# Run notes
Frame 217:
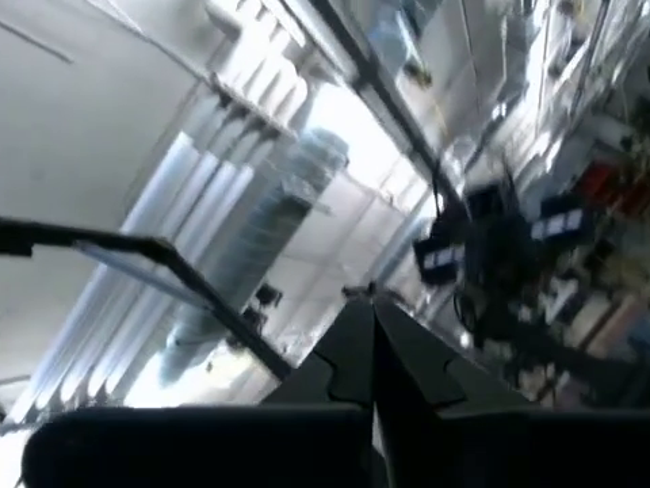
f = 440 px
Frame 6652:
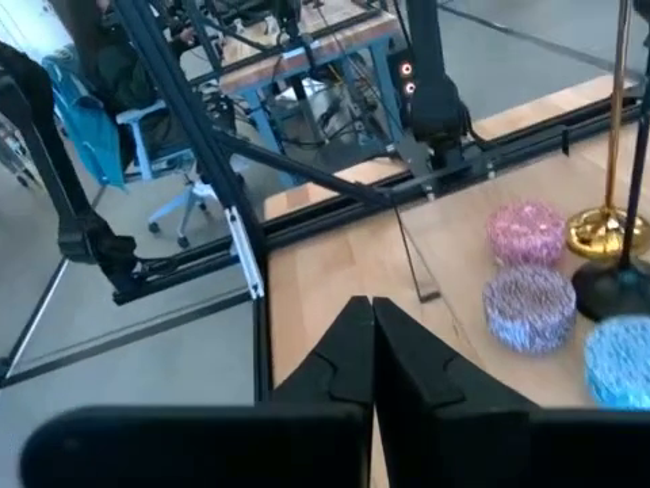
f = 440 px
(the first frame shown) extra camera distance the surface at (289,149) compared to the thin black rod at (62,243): 1.86 m
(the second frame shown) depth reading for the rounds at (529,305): 0.30 m
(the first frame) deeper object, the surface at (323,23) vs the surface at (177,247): the surface at (177,247)
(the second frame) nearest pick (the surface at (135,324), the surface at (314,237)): the surface at (314,237)
